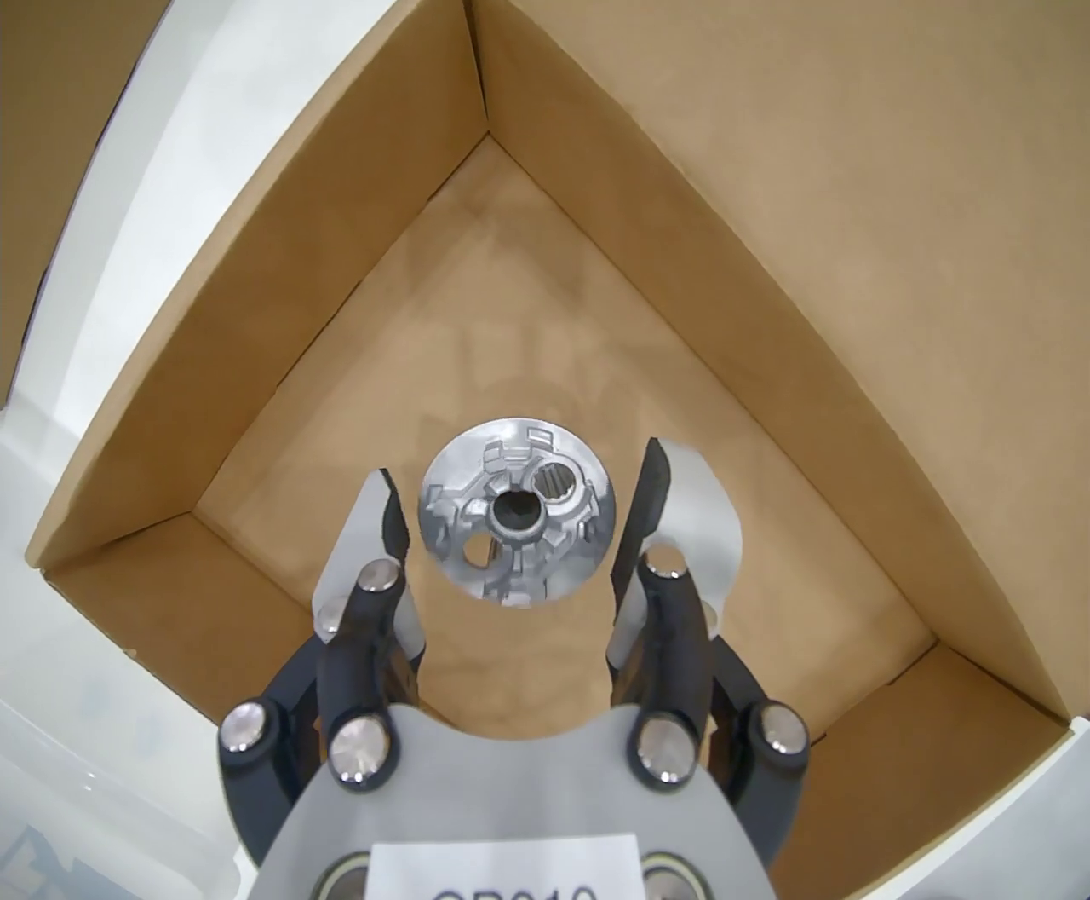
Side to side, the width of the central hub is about 1.4 cm.
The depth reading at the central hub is 11.3 cm.
